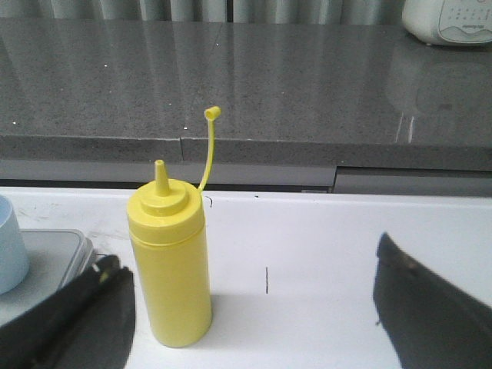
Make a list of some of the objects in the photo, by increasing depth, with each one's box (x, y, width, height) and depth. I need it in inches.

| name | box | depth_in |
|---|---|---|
| yellow squeeze bottle | [127, 107, 94, 240] | 11.4 |
| gray tray | [0, 230, 95, 95] | 16.7 |
| white appliance | [402, 0, 90, 45] | 30.7 |

